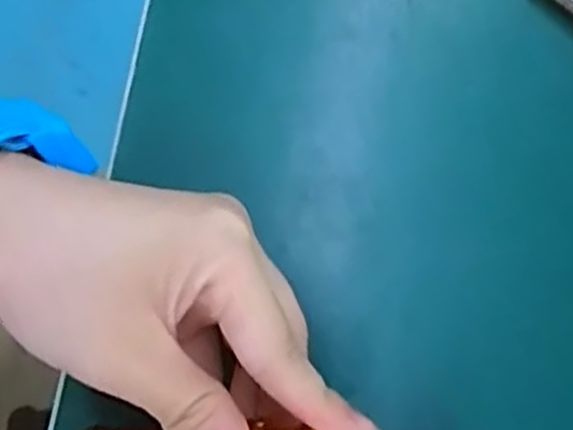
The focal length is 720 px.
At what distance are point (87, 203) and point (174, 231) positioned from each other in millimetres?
28

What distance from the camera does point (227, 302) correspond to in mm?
212

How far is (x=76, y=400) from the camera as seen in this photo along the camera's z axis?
0.271 meters

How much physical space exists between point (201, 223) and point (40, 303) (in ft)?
0.161

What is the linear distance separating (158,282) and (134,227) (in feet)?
0.056

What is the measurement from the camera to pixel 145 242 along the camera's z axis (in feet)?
0.688

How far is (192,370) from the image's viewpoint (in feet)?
0.721

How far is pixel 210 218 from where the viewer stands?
0.210m

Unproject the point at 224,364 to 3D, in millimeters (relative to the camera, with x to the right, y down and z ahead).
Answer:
(-21, 51, 257)

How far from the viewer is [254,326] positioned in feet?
0.700

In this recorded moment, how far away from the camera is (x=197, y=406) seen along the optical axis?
0.216 metres

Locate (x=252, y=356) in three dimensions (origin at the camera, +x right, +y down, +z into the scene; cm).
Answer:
(-1.0, 4.0, 21.4)

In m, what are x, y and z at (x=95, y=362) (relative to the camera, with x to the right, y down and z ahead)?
(-0.054, 0.041, 0.213)

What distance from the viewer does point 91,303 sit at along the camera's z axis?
20.9cm

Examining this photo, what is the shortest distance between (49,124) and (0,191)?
0.030 meters

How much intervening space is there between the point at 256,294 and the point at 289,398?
0.032 meters

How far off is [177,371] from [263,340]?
0.027m

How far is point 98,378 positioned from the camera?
21.4 cm
